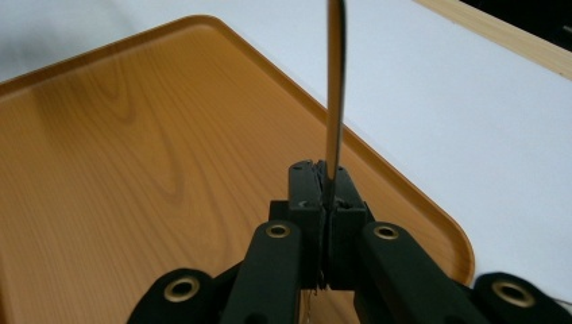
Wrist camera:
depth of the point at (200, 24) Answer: 351 millimetres
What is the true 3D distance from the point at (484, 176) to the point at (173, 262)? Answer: 247 millimetres
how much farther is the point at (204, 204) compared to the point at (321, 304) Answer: 39 millimetres
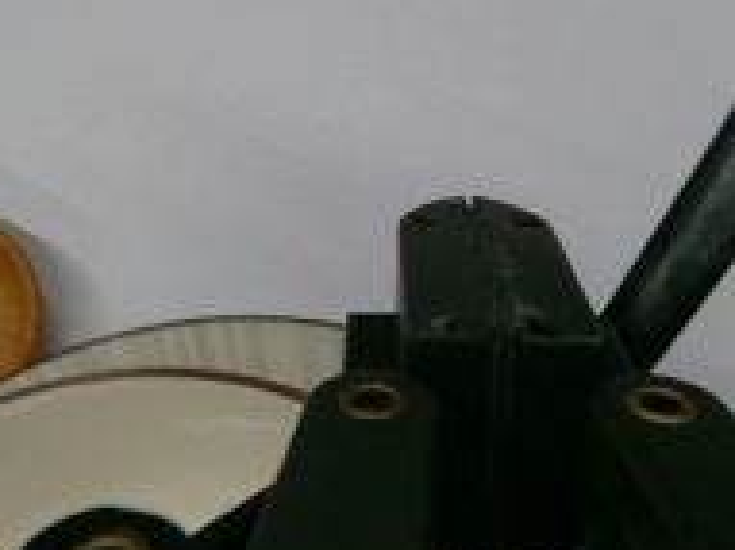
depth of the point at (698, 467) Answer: 64 millimetres
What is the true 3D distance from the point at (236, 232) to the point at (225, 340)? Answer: 56 millimetres
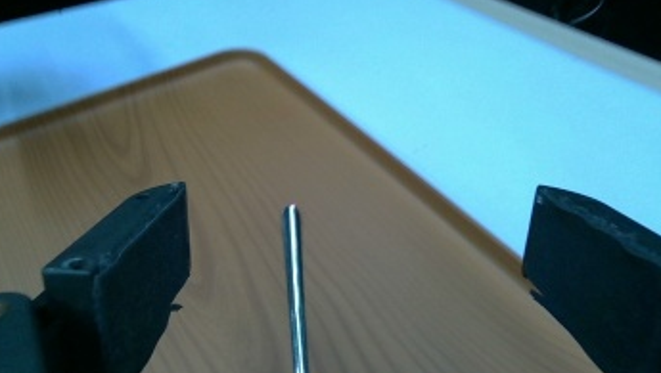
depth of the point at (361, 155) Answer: 293 millimetres
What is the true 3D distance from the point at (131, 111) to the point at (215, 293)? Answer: 190 millimetres
